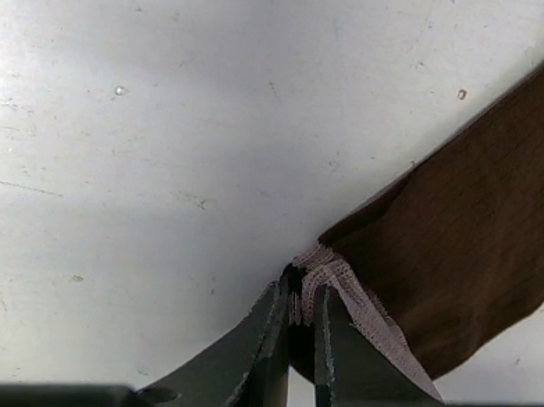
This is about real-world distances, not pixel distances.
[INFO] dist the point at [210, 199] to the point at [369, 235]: 0.046 m
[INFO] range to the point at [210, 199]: 0.140 m
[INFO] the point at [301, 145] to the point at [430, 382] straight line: 0.095 m
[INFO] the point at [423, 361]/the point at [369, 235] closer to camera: the point at [369, 235]
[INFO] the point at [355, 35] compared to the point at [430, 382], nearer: the point at [355, 35]
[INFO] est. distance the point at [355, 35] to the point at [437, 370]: 0.122 m
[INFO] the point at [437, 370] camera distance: 0.188 m
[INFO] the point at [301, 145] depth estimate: 0.140 m
